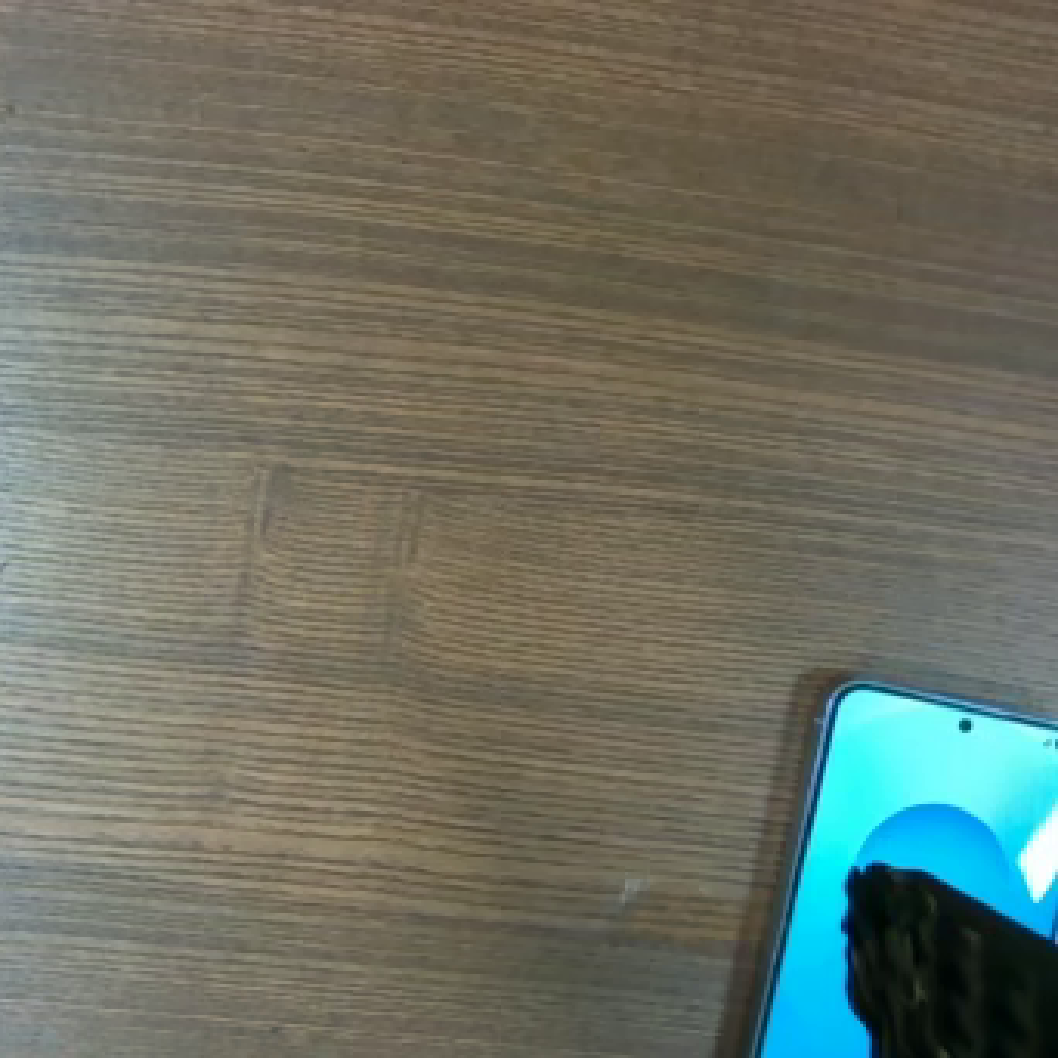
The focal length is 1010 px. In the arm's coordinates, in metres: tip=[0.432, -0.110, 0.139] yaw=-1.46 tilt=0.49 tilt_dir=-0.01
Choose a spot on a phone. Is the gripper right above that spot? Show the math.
Phone: pixel (948, 787)
Where the gripper would land: (357, 719)
Gap right in the picture ≈ 0.146 m
Gap up in the picture ≈ -0.015 m
Picture right, in the arm's axes = (cos(yaw), sin(yaw)) = (cos(-1.46), sin(-1.46)) = (0.111, -0.994)
Picture up, in the arm's axes = (-sin(yaw), cos(yaw)) = (0.994, 0.111)
Move = gap right · picture right + gap up · picture up = 0.146 · (0.111, -0.994) + (-0.015) · (0.994, 0.111) = (0.001, -0.147) m
Goal = tip + move = (0.432, -0.110) + (0.001, -0.147) = (0.433, -0.257) m
Distance to move = √(0.001² + (-0.147)²) = 0.147 m
Lined up (within 0.02 m)? 0.147 ≥ 0.02, so no
